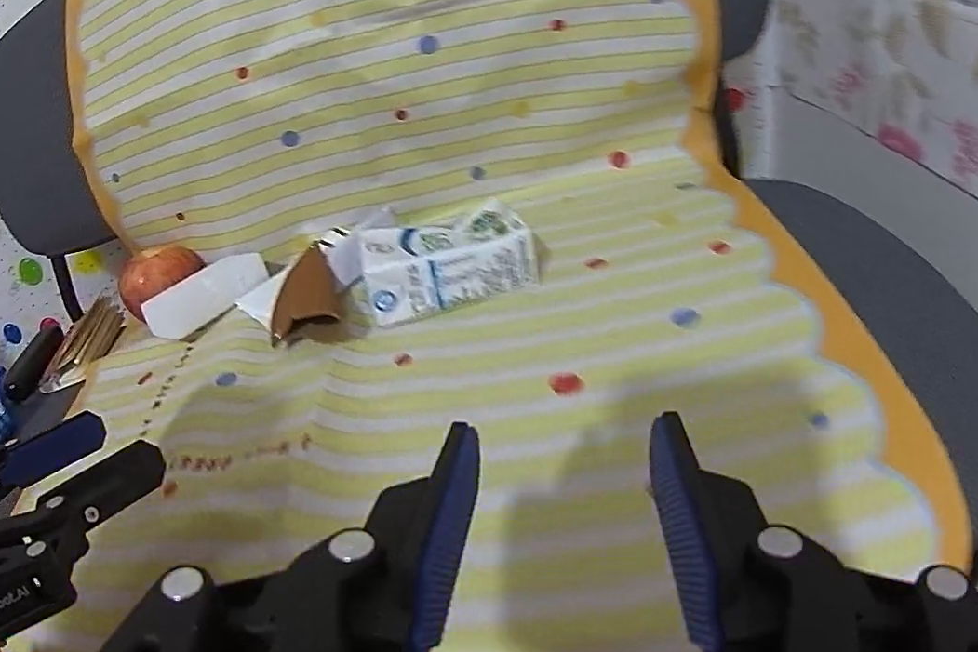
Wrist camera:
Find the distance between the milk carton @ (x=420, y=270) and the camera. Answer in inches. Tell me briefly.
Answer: The distance from the camera to the milk carton @ (x=420, y=270) is 13.1 in.
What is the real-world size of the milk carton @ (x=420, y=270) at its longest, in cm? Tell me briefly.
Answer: The estimate for the length of the milk carton @ (x=420, y=270) is 10.6 cm.
